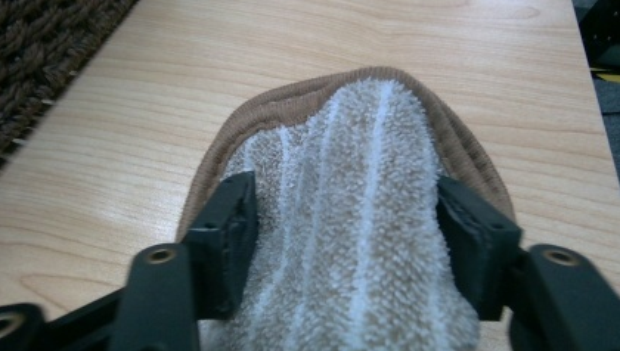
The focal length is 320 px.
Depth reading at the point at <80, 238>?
Approx. 134 millimeters.
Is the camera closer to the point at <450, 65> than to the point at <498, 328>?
Nope.
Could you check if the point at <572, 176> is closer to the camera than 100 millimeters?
Nope.
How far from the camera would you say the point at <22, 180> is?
Approx. 148 millimeters.
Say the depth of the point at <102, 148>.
Approx. 156 millimeters.
